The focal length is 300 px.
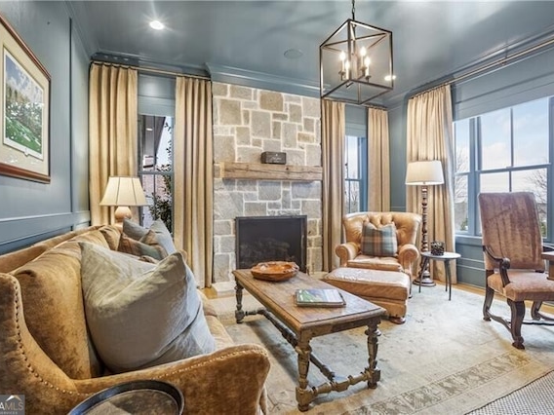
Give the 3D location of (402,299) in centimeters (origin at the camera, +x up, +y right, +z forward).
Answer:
(-79, 107, 254)

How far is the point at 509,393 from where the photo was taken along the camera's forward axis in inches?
65.0

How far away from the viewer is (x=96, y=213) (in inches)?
125

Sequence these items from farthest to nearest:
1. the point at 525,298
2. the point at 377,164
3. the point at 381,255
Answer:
the point at 377,164
the point at 381,255
the point at 525,298

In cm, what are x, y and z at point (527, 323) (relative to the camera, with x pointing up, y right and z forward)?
(-93, 199, 237)

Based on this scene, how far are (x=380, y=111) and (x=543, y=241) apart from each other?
2.79 m

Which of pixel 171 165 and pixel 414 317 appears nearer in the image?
pixel 414 317

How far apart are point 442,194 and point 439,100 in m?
1.24

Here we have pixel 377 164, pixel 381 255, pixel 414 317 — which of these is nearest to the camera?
pixel 414 317

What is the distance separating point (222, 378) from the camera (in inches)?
34.4

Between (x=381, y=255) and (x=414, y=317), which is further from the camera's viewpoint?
(x=381, y=255)

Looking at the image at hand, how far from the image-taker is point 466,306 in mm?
2995

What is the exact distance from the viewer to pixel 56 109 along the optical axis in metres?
2.04

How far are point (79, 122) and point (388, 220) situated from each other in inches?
137

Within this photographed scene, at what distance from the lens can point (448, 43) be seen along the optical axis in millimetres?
3145

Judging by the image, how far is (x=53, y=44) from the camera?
6.53ft

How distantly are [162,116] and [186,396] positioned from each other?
3472mm

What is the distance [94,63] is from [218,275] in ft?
9.08

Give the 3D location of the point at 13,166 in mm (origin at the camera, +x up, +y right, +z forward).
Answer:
(186, -1187, 1330)

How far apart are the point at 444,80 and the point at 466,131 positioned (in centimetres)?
74

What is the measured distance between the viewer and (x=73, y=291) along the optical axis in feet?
2.89

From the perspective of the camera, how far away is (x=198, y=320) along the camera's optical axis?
1.09 meters
